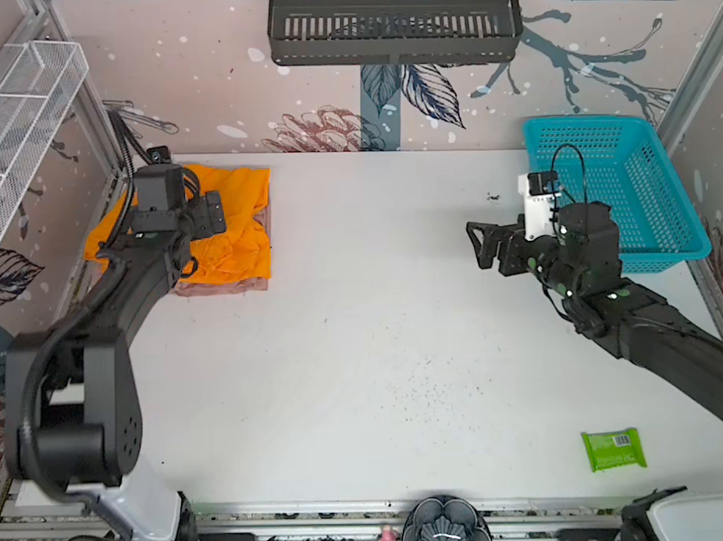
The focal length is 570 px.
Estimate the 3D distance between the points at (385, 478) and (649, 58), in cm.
88.6
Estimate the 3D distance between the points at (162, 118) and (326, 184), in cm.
37.1
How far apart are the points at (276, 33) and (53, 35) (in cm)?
40.2
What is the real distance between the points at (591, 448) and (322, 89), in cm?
78.7
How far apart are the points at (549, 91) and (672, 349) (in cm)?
71.9
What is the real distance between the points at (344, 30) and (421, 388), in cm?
65.5
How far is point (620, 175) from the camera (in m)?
1.192
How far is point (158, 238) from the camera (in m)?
0.683
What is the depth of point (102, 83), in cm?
111.2
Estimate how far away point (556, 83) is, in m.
1.145
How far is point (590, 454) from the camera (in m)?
0.825
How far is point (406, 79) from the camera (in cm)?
114.1
